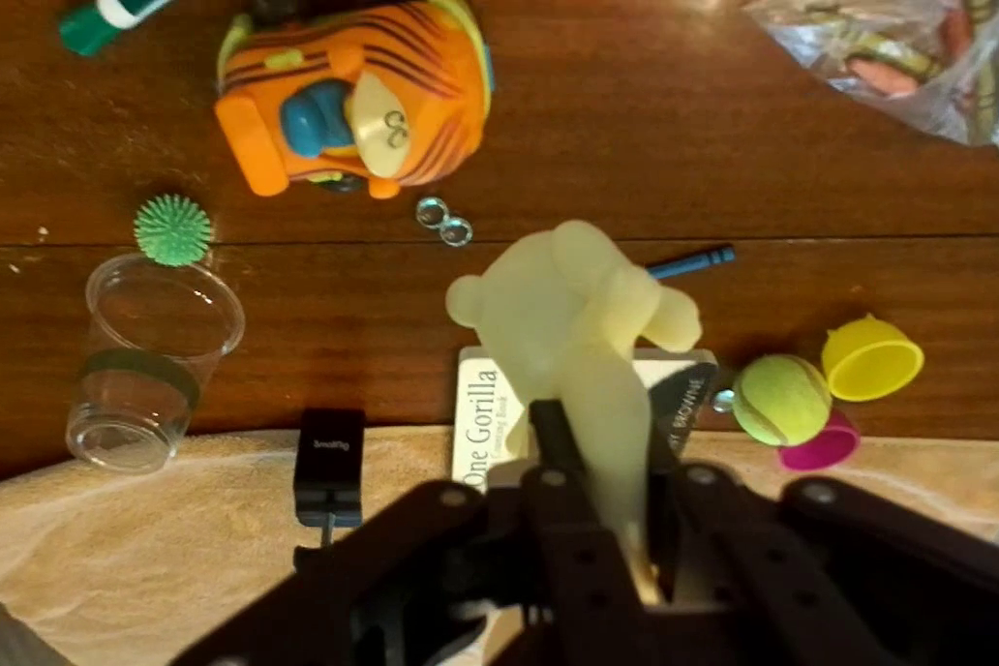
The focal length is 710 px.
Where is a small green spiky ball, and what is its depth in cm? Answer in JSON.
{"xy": [171, 219], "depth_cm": 38.0}
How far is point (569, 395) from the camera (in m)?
0.154
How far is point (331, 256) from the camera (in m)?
0.428
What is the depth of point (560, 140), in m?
0.377
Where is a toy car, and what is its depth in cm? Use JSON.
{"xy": [356, 90], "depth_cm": 28.7}
